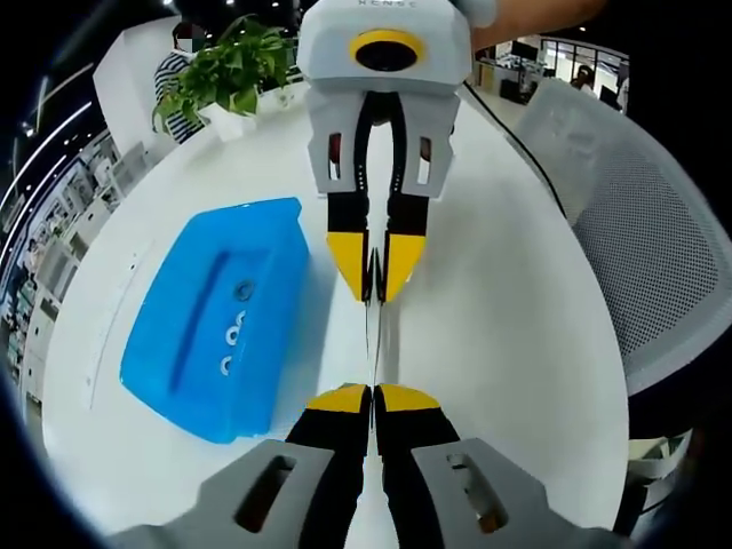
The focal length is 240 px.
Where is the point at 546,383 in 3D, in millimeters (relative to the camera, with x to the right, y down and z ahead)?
(116, 72, 117)

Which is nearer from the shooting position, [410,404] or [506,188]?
[410,404]

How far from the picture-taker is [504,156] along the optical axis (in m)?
0.29

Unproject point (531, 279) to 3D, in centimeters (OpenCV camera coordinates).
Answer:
(13.0, 0.4, 16.5)

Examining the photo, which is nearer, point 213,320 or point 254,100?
point 213,320

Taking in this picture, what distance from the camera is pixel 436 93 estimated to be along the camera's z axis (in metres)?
0.10

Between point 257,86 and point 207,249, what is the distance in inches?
18.69

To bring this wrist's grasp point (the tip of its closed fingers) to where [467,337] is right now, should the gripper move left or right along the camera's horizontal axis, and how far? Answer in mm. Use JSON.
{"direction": "right", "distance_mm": 60}

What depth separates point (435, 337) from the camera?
149 mm

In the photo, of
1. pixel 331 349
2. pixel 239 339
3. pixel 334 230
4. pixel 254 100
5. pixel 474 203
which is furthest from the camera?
pixel 254 100

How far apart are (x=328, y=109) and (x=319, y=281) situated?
124mm

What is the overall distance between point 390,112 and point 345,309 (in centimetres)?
13.3

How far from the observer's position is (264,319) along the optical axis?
0.420 feet

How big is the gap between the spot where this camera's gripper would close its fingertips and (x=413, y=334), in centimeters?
4.8

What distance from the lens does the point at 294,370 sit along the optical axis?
14.4 cm

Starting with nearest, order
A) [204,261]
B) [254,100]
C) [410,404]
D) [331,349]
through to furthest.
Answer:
[410,404]
[331,349]
[204,261]
[254,100]

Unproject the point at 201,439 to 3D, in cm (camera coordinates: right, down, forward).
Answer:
(-12.2, 11.9, 11.1)

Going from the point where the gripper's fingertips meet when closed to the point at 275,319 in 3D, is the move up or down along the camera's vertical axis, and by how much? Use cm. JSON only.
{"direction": "up", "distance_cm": 3.1}

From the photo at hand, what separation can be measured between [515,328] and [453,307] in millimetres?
49

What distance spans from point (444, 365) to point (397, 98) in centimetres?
15.7

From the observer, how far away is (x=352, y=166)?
0.12m

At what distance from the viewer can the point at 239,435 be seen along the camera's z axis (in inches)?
3.49

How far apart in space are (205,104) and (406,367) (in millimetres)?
670

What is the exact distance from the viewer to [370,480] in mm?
99

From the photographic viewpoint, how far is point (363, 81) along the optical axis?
3.43 inches

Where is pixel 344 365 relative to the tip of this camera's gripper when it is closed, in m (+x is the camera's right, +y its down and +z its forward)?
(-0.020, -0.002, 0.029)

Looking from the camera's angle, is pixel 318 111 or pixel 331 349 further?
pixel 331 349
